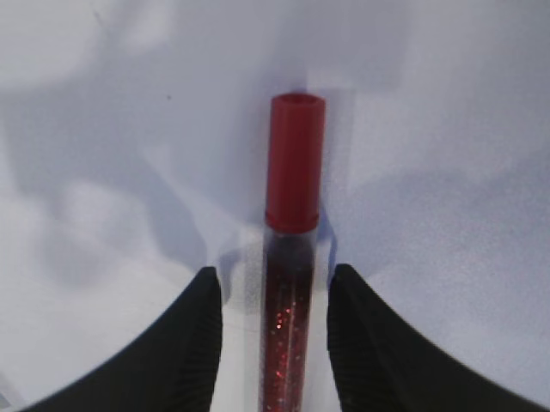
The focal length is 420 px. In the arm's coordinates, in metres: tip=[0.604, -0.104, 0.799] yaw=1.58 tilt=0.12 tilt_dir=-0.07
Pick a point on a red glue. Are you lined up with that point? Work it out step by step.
Red glue: at (290, 283)
Where the gripper would land: (272, 278)
Offset right in the image ≈ 0.005 m
Offset up in the image ≈ 0.007 m
Image right, in the arm's axes = (cos(yaw), sin(yaw)) = (cos(1.58), sin(1.58)) = (-0.009, 1.000)
Image up, in the arm's axes = (-sin(yaw), cos(yaw)) = (-1.000, -0.009)
Move = offset right × image right + offset up × image up = 0.005 × (-0.009, 1.000) + 0.007 × (-1.000, -0.009) = (-0.007, 0.005) m
New position = tip + move = (0.604, -0.104) + (-0.007, 0.005) = (0.597, -0.099) m
Length of the move = √((-0.007)² + 0.005²) = 0.009 m
Lined up (within 0.02 m)? 0.009 < 0.02, so yes
